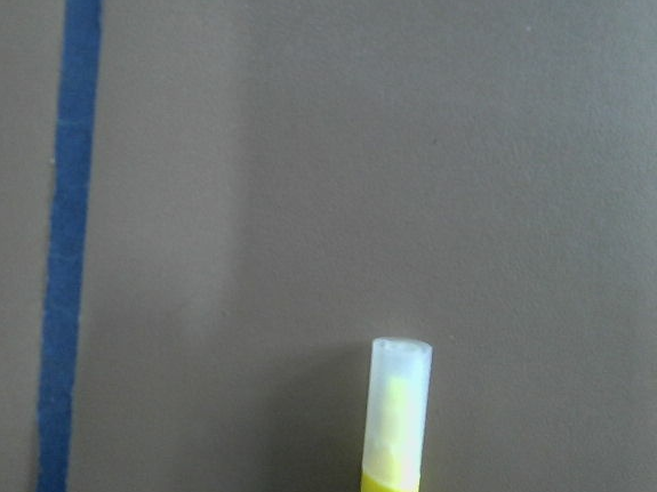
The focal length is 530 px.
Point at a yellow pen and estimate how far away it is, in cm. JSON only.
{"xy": [394, 427], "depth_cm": 13.9}
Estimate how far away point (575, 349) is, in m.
0.148
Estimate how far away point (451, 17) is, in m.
0.140
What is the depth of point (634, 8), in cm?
14.0
